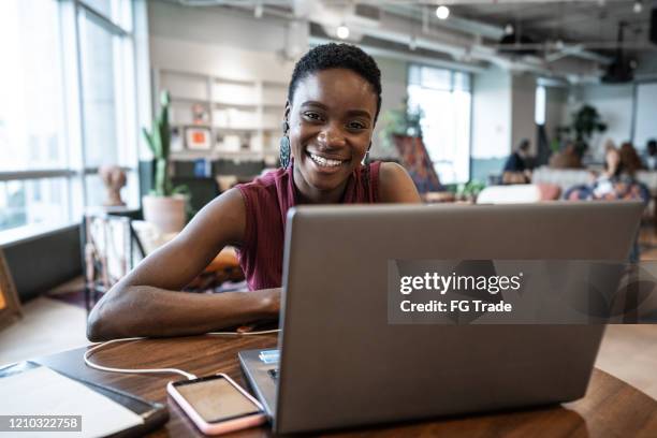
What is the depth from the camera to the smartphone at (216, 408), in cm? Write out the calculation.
Opposite edges: (167, 384), (265, 419)
Physical size parallel to the image plane ≈ 14.6 cm
Apparent size = √((265 − 167)² + (419 − 384)²) = 104 px
Focal length ≈ 540 px
Distance from the camera = focal length × physical size ÷ apparent size = 540 × 14.6 ÷ 104 = 75.8 cm
